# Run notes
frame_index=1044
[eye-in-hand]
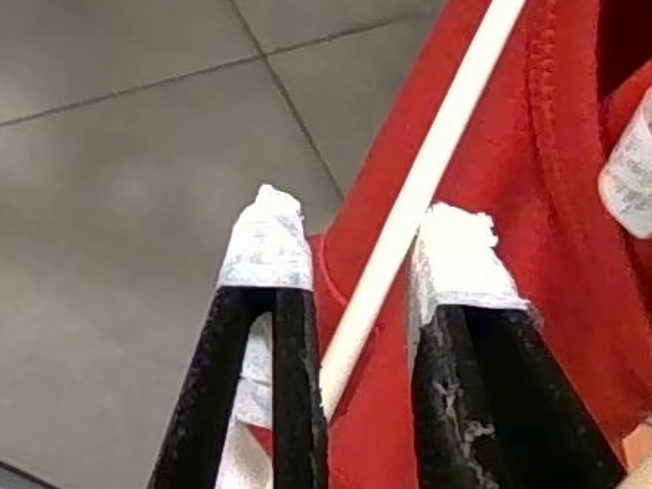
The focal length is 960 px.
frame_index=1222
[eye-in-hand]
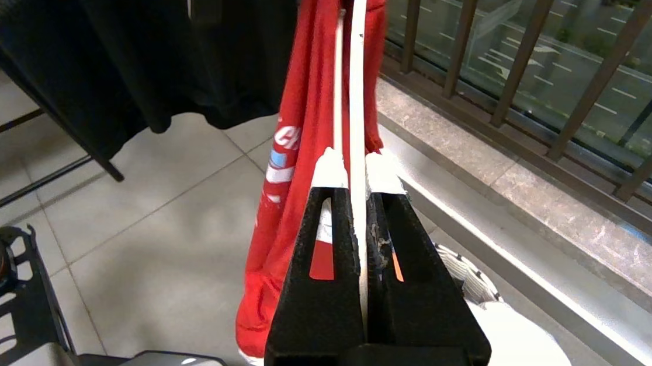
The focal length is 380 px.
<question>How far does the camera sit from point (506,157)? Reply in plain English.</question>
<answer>Around 812 millimeters.</answer>
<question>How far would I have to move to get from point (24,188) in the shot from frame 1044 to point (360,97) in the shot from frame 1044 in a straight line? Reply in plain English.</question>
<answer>It's about 438 millimeters.</answer>
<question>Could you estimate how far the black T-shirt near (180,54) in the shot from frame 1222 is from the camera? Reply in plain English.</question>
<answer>Depth: 526 millimeters.</answer>
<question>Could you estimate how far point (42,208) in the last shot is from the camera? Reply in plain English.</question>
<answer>The depth is 1161 millimeters.</answer>
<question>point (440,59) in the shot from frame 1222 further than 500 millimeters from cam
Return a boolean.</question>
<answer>True</answer>
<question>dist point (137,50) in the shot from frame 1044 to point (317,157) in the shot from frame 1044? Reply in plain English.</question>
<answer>About 284 millimeters apart.</answer>
